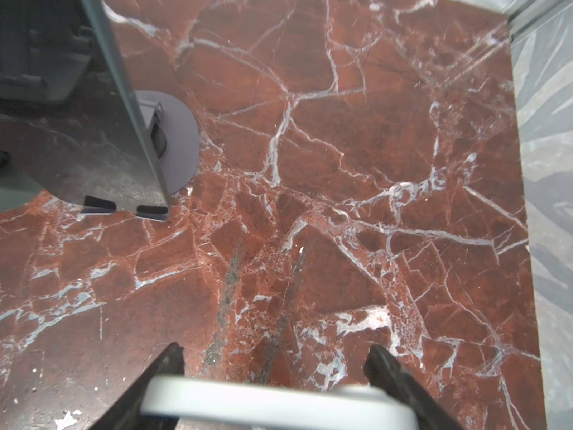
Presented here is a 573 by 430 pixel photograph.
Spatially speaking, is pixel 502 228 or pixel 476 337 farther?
pixel 502 228

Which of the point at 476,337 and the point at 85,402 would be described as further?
the point at 476,337

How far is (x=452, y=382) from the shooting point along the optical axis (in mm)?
224

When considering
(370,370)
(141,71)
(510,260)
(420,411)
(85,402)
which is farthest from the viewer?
(510,260)

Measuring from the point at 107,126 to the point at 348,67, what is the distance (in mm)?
225

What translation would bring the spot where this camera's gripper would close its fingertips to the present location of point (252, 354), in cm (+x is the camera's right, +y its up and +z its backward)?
(-2.0, -5.0, -9.1)

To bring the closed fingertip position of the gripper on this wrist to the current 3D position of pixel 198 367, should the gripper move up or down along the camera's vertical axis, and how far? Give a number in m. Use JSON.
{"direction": "down", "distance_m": 0.054}

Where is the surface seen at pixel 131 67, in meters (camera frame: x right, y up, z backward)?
(-0.128, 0.113, -0.192)

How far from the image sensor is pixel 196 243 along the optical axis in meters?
0.186

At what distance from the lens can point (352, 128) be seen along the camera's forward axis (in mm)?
235

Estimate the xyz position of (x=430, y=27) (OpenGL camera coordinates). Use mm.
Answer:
(156, 191, -276)

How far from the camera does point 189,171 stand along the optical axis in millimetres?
191

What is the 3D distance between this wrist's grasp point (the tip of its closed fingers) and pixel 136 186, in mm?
113

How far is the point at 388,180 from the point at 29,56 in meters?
0.241

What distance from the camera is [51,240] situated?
16.2 centimetres

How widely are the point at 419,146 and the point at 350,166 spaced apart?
7.9 cm

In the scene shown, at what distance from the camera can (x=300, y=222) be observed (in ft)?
0.687

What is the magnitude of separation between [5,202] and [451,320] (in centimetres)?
37.0

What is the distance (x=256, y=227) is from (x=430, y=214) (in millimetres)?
169

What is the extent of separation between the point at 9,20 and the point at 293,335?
20.8cm

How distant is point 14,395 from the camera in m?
0.146

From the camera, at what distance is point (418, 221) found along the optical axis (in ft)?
0.783

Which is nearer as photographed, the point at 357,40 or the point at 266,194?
the point at 266,194

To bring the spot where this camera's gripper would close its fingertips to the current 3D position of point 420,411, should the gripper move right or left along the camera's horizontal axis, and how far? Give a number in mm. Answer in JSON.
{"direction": "right", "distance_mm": 41}

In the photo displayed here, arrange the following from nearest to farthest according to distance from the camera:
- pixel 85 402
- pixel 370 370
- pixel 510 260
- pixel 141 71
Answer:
1. pixel 370 370
2. pixel 85 402
3. pixel 141 71
4. pixel 510 260

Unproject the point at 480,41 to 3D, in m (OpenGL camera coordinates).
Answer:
(0.220, 0.185, -0.292)

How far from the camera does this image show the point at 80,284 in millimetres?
163
